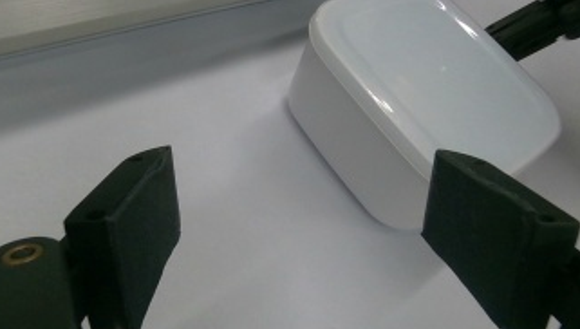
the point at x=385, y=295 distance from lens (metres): 0.198
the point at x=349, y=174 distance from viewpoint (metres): 0.218
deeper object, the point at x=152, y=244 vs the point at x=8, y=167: point at x=8, y=167
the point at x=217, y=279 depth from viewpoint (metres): 0.175
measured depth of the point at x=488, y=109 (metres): 0.202
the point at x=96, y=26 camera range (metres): 0.219
